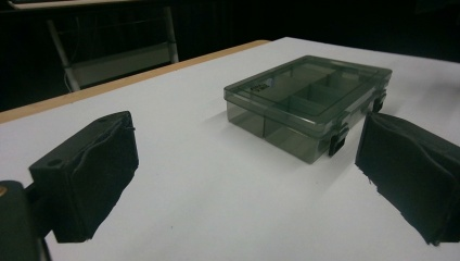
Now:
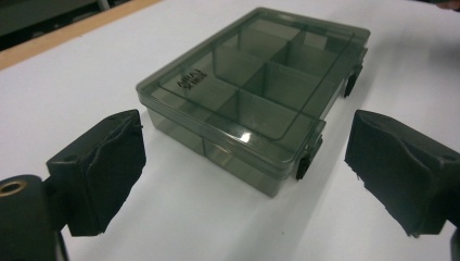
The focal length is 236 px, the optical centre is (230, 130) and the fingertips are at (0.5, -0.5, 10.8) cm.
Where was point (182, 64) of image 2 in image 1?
[253, 80]
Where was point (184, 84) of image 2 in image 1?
[255, 89]
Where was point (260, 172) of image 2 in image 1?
[302, 134]
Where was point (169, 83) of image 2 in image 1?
[245, 88]
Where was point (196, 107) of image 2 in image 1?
[263, 99]
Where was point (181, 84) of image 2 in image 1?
[253, 89]
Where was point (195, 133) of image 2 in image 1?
[261, 115]
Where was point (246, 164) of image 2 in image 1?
[293, 129]
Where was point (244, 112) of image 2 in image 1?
[293, 106]
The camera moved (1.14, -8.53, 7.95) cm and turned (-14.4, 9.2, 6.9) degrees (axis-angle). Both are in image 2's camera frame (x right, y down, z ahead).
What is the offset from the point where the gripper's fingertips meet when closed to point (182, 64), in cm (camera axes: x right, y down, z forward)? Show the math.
Match in image 1: (253, 80)
Lens distortion: small
With the camera's turn undone = (253, 80) rotated by (14.4, -9.2, -6.9) degrees = (205, 13)
Shift in y = 13 - 64 = -51 px
Pixels from centre = 13 - 130 = -117 px
Depth = (focal length × move down - pixels from centre × move ahead) / shift = (236 × (-8.53) - (-117) × 7.95) / (-51) = (-2013.08 - (-930.15)) / (-51) = -1082.93 / (-51) = 21.2 cm
Right of the camera = (x - centre x) × depth / focal length = (182 - 230) × 21.2 / 236 = -4.3 cm
Down from the camera = (y - centre y) × depth / focal length = (64 - 130) × 21.2 / 236 = -5.9 cm
Offset = (right, down, depth) - fingertips = (-4.3, -5.9, 21.2) - (0.5, -0.5, 10.8) = (-4.8, -5.4, 10.4) cm
Would the fingertips close on that exact spot? no
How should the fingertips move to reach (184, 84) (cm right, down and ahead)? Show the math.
Match in image 1: (255, 89)
Lens distortion: small
With the camera's turn undone = (255, 89) rotated by (14.4, -9.2, -6.9) degrees = (208, 23)
Shift in y = 23 - 84 = -61 px
Pixels from centre = 23 - 130 = -107 px
Depth = (focal length × move down - pixels from centre × move ahead) / shift = (236 × (-8.53) - (-107) × 7.95) / (-61) = (-2013.08 - (-850.65)) / (-61) = -1162.43 / (-61) = 19.1 cm
Right of the camera = (x - centre x) × depth / focal length = (184 - 230) × 19.1 / 236 = -3.7 cm
Down from the camera = (y - centre y) × depth / focal length = (84 - 130) × 19.1 / 236 = -3.7 cm
Offset = (right, down, depth) - fingertips = (-3.7, -3.7, 19.1) - (0.5, -0.5, 10.8) = (-4.2, -3.2, 8.3) cm
Would the fingertips close on that exact spot? no
